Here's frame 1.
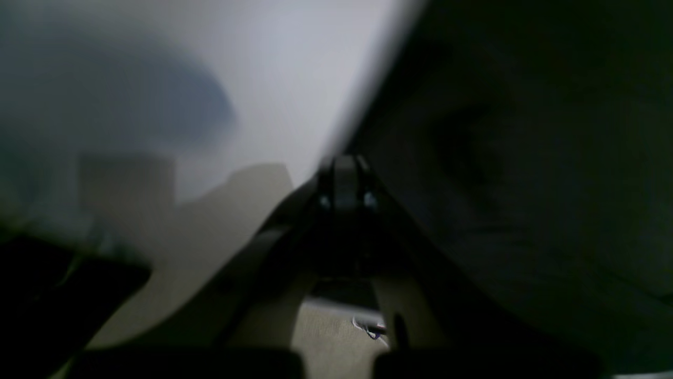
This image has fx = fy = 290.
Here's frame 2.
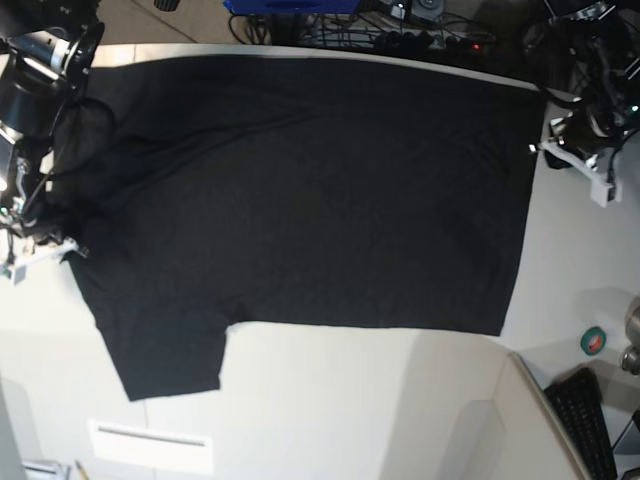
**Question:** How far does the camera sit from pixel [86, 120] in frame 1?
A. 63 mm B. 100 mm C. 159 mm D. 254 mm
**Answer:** C.

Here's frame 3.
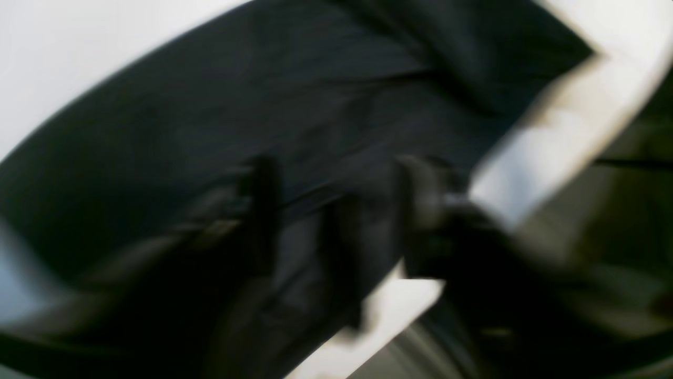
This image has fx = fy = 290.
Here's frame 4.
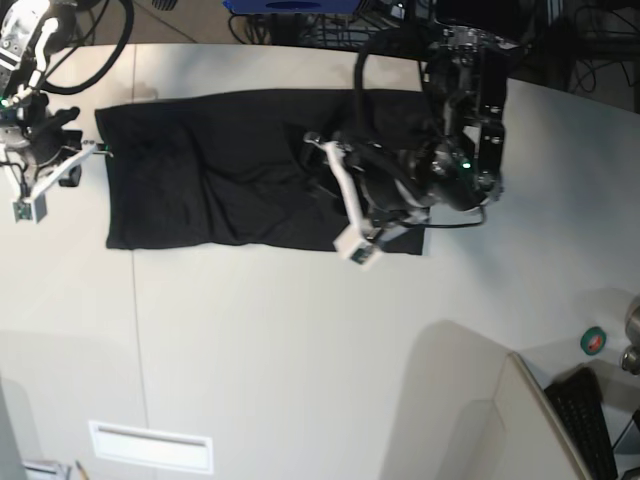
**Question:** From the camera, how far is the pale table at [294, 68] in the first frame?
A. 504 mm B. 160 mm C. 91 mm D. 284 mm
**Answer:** B.

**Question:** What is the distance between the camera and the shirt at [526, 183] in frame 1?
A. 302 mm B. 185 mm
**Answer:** B.

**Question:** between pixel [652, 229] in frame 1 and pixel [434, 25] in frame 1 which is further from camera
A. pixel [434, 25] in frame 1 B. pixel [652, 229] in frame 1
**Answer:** B.

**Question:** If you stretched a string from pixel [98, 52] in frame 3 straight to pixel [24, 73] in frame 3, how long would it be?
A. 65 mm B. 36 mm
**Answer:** B.

